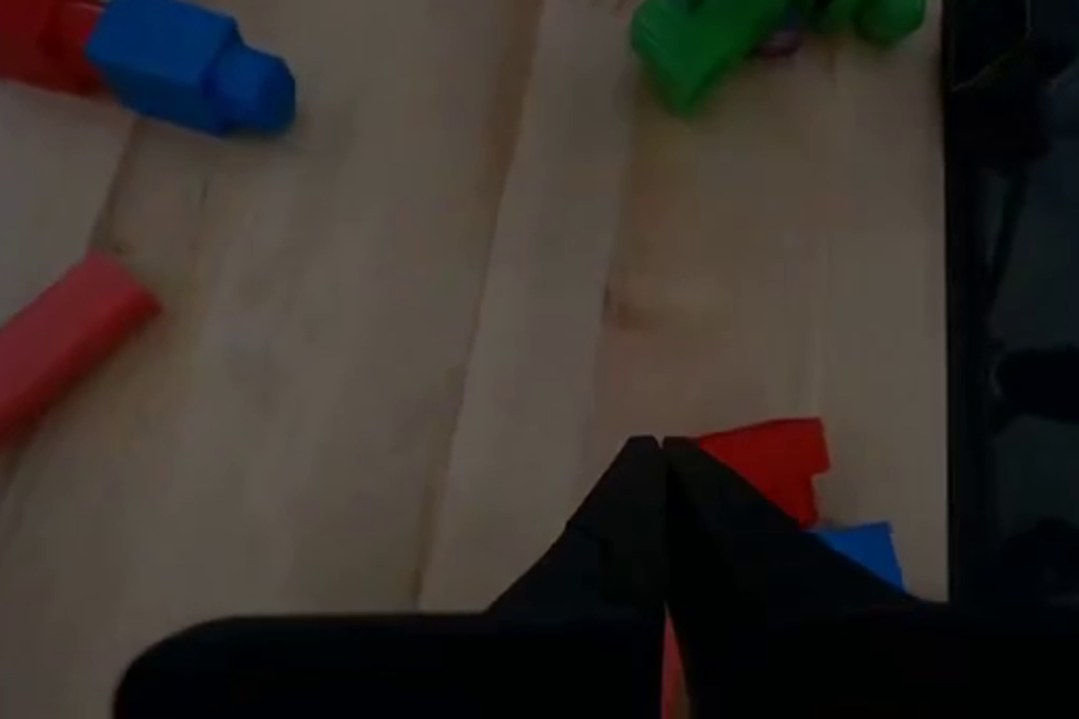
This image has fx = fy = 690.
Query: To narrow the gap between the cyan block at [173, 62] and the red block at [11, 378] by nudging only the red block at [11, 378], which side of the red block at [11, 378] do you touch, left or right, in the camera's view?
Result: Left
Query: If this photo were flipped top-to-bottom, would the cyan block at [173, 62] appear to the right or left of the red block at [11, 378]?
Result: Right
